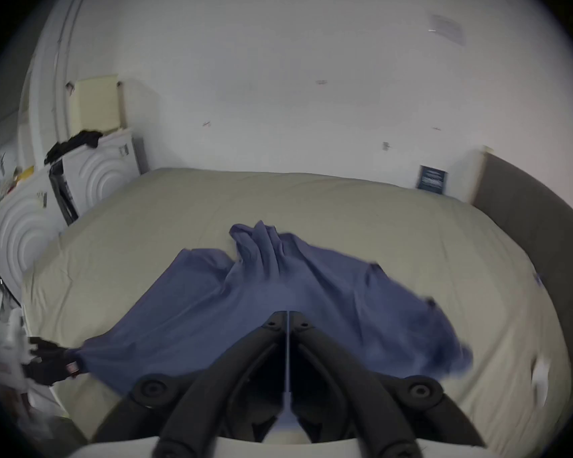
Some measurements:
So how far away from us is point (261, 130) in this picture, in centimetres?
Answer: The z-distance from the camera to point (261, 130) is 90.7 centimetres.
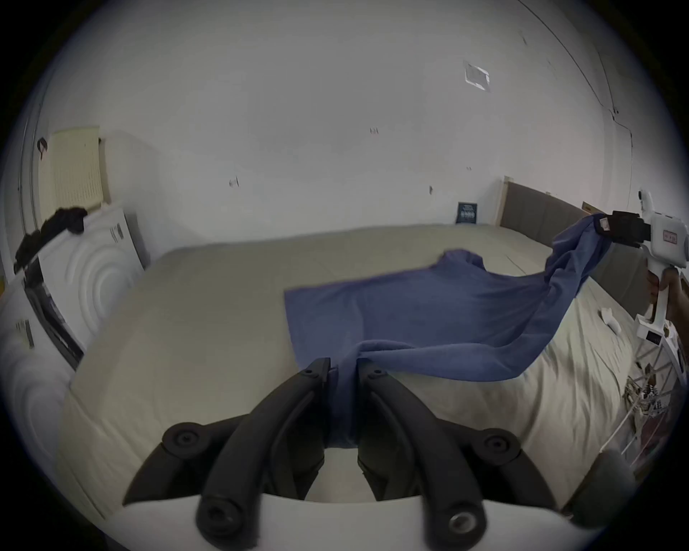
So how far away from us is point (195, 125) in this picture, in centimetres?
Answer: The z-distance from the camera to point (195, 125) is 57.0 centimetres.
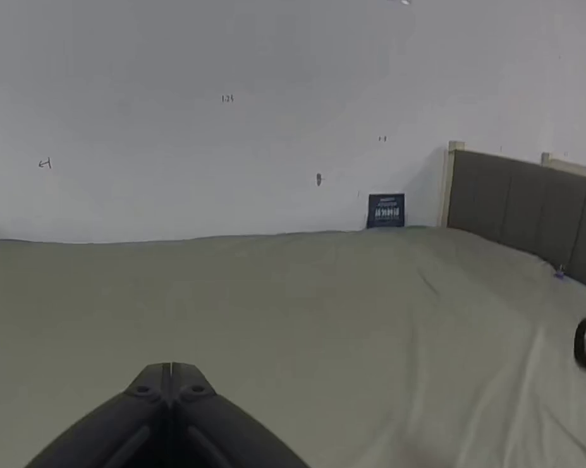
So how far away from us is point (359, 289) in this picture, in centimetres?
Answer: The z-distance from the camera to point (359, 289) is 86.0 centimetres.
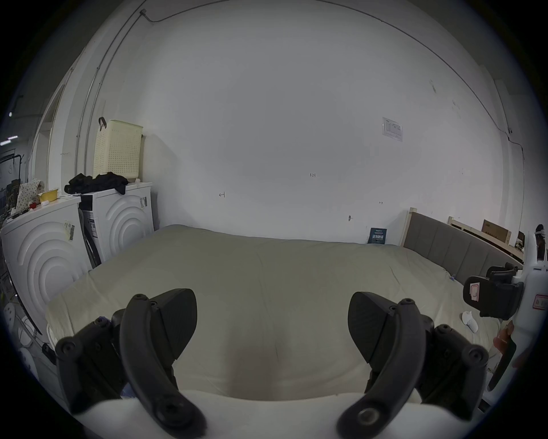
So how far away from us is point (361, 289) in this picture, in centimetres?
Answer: The z-distance from the camera to point (361, 289) is 60.0 centimetres.
